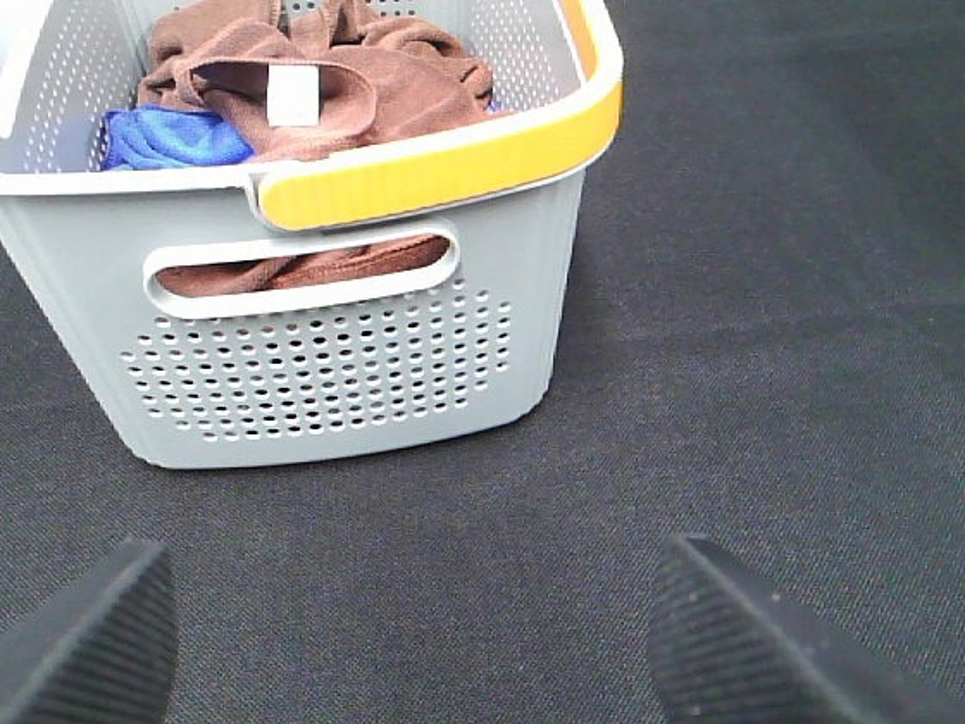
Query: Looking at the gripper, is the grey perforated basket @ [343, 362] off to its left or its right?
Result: Left
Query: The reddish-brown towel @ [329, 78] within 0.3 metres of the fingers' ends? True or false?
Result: False
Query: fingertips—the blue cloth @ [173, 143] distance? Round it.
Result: About 43 centimetres
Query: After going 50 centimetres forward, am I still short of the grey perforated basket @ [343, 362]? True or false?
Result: False
